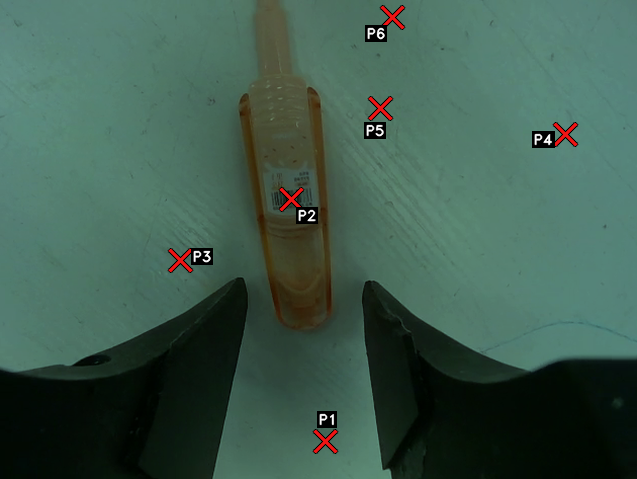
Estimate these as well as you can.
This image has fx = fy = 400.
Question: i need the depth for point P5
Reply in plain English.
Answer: Depth: 13.8 cm.

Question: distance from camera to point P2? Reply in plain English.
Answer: 13.0 cm.

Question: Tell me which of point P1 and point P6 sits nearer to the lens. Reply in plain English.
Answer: It's point P6.

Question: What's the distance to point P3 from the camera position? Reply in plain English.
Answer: Point P3 sits about 14.6 cm away.

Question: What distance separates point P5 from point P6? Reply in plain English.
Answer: That's roughly 2.9 cm.

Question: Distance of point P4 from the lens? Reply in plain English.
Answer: Close to 14.3 cm.

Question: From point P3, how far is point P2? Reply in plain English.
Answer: It's about 5.0 cm.

